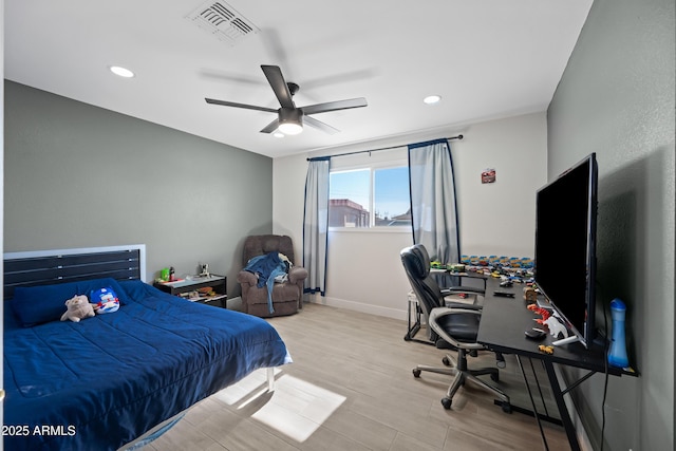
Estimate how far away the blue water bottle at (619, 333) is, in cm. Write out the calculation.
Edge pixels: (615, 298), (618, 367)
True size ≈ 26.5 cm
Size in the image = sqrt((618 - 615)^2 + (367 - 298)^2) = 69 px
Focal length ≈ 290 px
Distance = focal length * true size / size in the image = 290 * 26.5 / 69 = 111.4 cm
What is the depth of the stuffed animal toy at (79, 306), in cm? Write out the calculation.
Edge pixels: (62, 314), (95, 314)
True size ≈ 26.4 cm
Size in the image = 95 - 62 = 33 px
Distance = focal length * true size / size in the image = 290 * 26.4 / 33 = 232.0 cm
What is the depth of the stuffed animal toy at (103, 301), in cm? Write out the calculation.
Edge pixels: (90, 300), (119, 300)
True size ≈ 25.1 cm
Size in the image = 119 - 90 = 29 px
Distance = focal length * true size / size in the image = 290 * 25.1 / 29 = 251.0 cm
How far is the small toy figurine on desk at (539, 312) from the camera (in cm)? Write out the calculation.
Edge pixels: (526, 305), (547, 319)
True size ≈ 14.3 cm
Size in the image = sqrt((547 - 526)^2 + (319 - 305)^2) = 25 px
Distance = focal length * true size / size in the image = 290 * 14.3 / 25 = 165.9 cm
